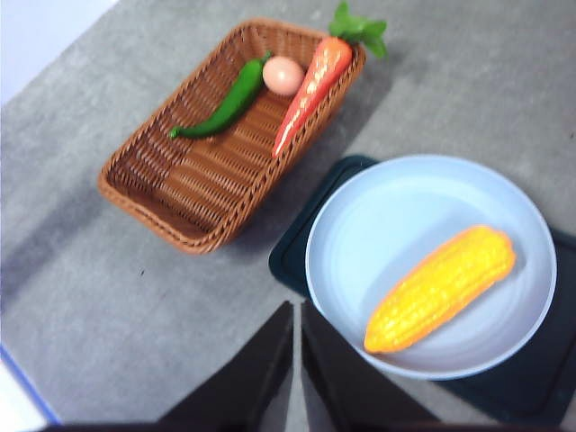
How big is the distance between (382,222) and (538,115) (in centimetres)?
20.1

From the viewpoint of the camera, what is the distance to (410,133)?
17.85 inches

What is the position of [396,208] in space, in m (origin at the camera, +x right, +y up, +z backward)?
(0.100, 0.006, -0.399)

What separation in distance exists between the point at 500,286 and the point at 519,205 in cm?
7.1

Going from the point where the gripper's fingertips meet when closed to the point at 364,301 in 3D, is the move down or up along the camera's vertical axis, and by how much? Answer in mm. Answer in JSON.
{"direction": "down", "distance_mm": 47}

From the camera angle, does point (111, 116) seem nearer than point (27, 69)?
Yes

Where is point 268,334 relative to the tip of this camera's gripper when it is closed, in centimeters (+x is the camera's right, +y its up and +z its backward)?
(-0.7, 0.1, 2.7)

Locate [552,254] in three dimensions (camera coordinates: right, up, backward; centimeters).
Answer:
(19.7, -3.0, -31.3)

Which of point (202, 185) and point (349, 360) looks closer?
point (349, 360)

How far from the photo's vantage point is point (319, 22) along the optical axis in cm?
59.9

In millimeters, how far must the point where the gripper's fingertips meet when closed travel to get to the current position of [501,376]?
258

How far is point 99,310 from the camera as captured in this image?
43.7cm

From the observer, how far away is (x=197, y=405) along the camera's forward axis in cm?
6.9

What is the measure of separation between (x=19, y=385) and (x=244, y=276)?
25.6 centimetres

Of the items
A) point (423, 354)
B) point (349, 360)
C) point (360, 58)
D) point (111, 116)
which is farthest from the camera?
point (111, 116)

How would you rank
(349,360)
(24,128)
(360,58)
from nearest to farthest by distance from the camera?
(349,360), (360,58), (24,128)

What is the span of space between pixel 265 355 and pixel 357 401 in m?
0.023

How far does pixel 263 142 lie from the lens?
0.485 metres

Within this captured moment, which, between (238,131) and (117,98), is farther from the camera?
(117,98)

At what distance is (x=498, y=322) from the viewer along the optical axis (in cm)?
32.3

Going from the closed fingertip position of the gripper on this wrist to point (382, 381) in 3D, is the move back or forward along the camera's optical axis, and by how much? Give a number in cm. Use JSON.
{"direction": "back", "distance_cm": 4.7}

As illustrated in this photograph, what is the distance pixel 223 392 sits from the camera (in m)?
0.072

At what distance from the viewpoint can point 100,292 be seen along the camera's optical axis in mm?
449

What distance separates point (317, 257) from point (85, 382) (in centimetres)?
25.9

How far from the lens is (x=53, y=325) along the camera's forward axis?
1.455 ft

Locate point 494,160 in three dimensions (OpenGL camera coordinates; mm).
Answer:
(200, 54, -408)

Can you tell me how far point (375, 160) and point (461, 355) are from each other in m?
0.213
